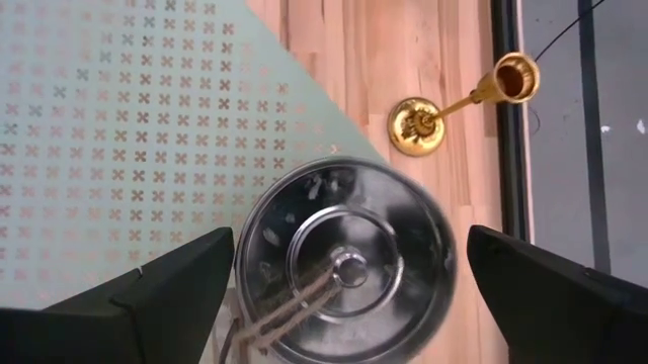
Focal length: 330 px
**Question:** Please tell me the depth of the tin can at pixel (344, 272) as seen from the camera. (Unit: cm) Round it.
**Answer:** 10

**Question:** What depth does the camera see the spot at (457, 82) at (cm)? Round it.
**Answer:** 38

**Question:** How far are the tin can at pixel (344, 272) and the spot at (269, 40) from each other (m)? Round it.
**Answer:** 0.16

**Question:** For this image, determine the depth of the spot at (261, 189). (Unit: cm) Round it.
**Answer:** 20

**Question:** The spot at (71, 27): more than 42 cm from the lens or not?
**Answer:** No.

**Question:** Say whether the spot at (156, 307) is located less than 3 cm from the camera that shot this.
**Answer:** No.

